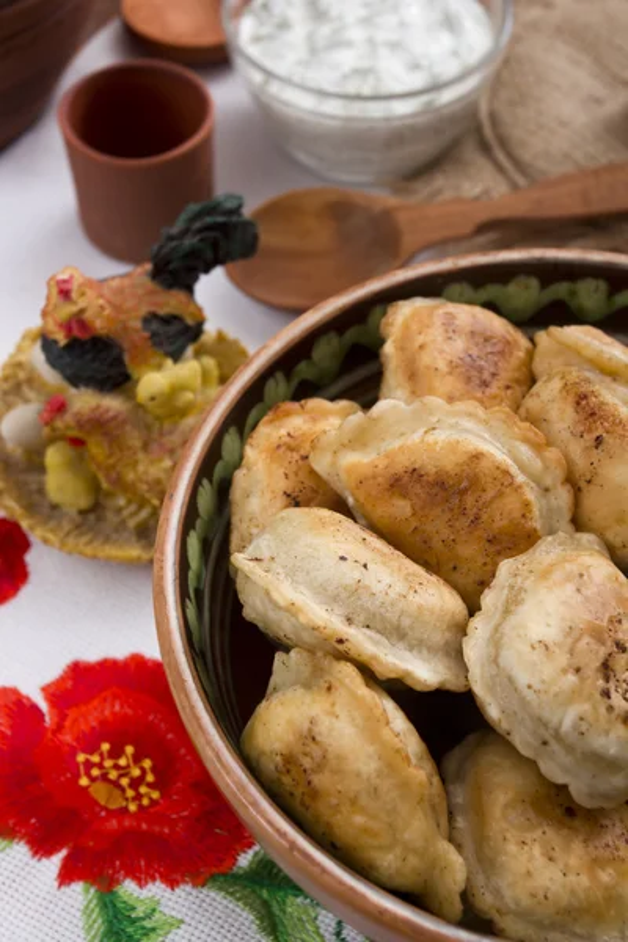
width across the brown clay cup at (x=137, y=151) = 6 cm
the golden browned dumpling at (x=355, y=777) span = 8 cm
est. distance the spoon bowl at (x=317, y=245) to the brown clay cup at (x=137, y=151) = 9 cm
